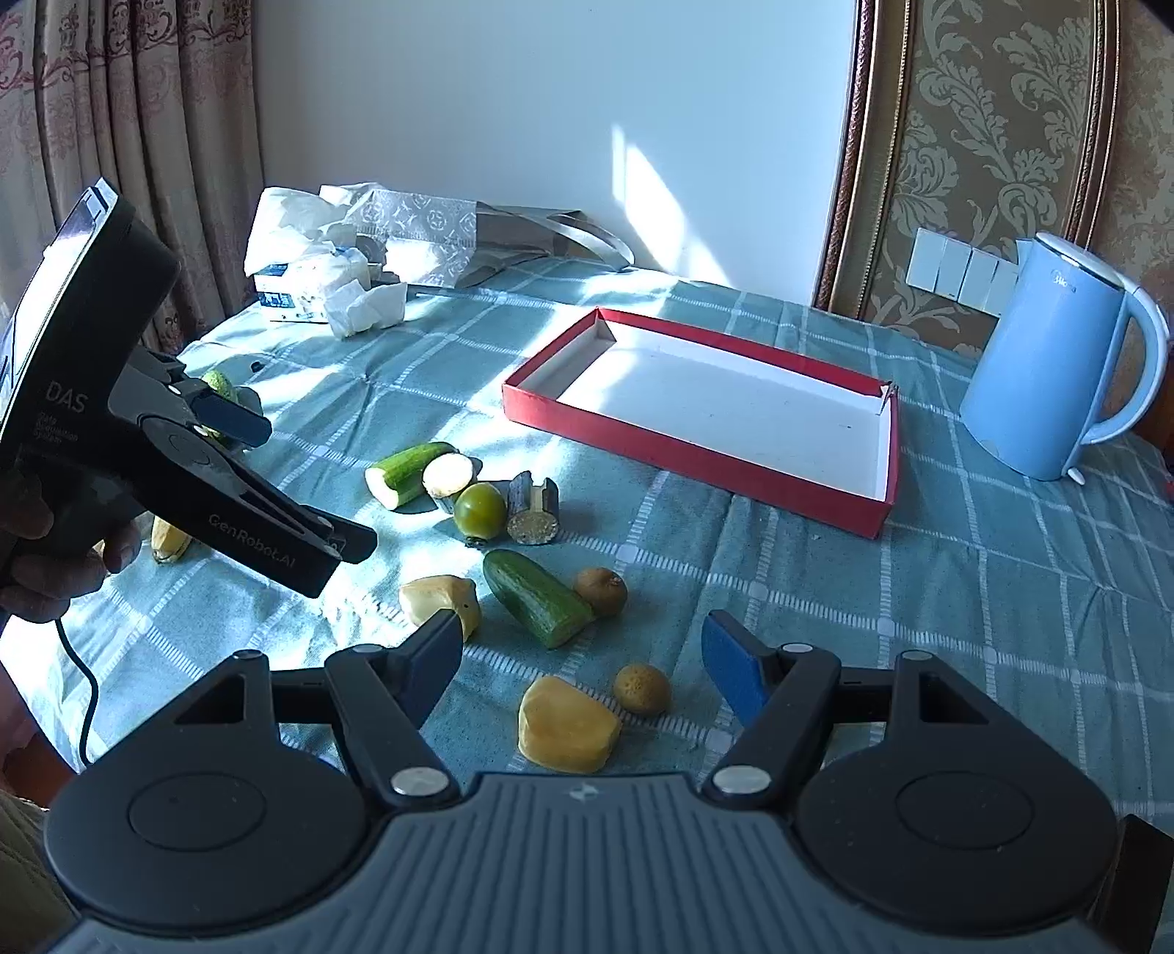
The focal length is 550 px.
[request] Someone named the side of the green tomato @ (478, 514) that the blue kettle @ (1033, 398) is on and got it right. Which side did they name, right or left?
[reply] Right
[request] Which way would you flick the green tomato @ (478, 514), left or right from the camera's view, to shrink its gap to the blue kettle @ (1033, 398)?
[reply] Right
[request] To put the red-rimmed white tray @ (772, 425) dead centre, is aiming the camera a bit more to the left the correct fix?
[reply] No
